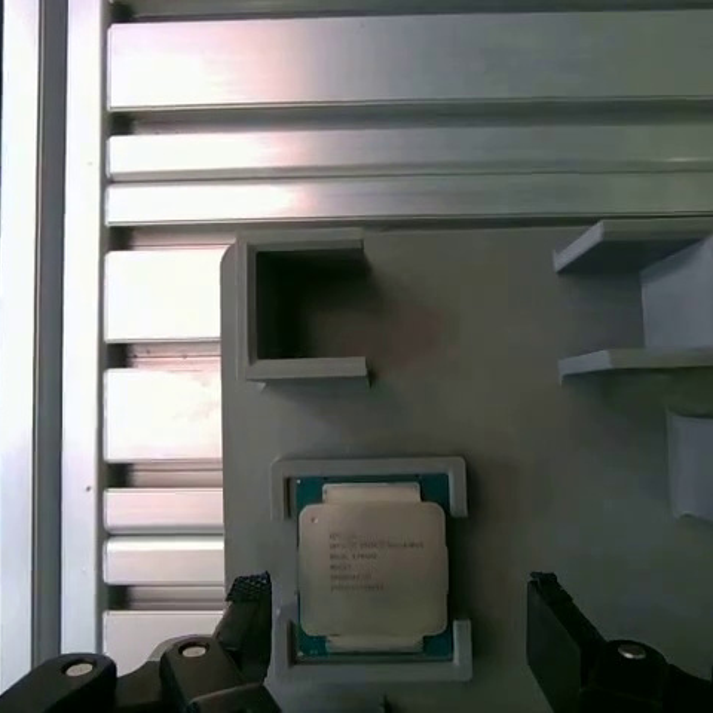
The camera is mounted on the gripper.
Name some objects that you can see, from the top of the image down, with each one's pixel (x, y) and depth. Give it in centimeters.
- gray plastic bracket: [269, 271], 16.7 cm
- gray plastic bracket: [285, 667], 17.1 cm

